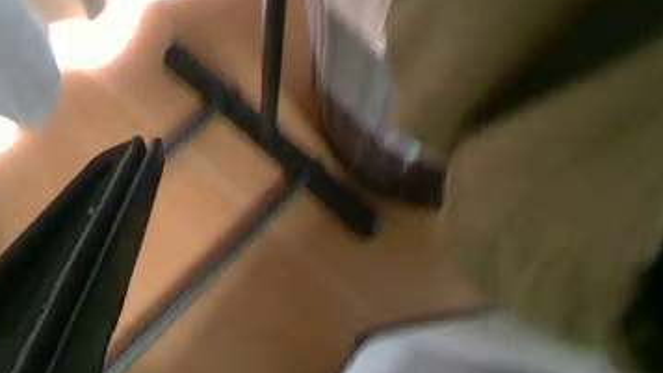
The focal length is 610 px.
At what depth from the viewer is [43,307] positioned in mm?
104

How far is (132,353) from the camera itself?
70.7 cm

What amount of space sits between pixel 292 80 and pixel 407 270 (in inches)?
11.42

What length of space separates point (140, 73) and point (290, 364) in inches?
17.26

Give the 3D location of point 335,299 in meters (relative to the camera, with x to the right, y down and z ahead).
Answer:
(0.003, 0.141, 0.767)

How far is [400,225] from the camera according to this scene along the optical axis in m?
0.815

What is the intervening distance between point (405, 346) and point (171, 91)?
19.37 inches

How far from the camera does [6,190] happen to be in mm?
755

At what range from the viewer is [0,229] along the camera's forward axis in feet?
2.422

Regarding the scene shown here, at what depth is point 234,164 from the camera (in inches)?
32.00

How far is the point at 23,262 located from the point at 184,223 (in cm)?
67.5

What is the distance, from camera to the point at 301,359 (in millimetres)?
736

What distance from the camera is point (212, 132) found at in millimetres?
823

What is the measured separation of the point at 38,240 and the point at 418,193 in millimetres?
685

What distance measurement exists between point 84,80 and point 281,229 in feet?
1.096

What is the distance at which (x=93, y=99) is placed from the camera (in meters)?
0.813

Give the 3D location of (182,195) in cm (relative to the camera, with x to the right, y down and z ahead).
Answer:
(-19.3, 1.1, 78.8)

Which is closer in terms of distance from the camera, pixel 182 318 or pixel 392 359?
pixel 392 359

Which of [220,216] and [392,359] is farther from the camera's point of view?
[220,216]

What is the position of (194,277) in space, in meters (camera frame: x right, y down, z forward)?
(-0.170, 0.111, 0.751)
